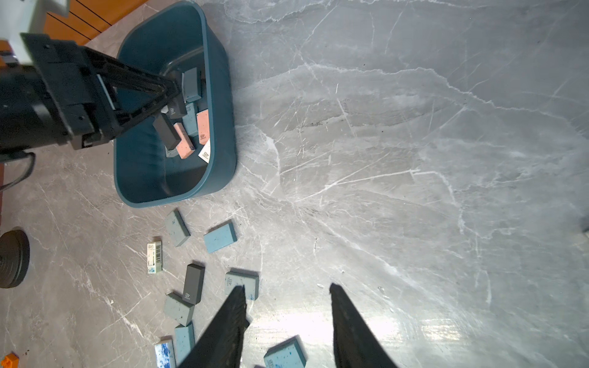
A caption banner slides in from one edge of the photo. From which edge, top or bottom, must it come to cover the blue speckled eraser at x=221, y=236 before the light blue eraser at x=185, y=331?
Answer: Top
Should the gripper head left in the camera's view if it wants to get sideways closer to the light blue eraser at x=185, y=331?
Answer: Yes
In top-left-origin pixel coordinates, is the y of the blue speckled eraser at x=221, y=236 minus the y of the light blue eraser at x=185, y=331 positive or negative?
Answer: Negative
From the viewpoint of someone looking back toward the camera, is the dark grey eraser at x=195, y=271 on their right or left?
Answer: Right
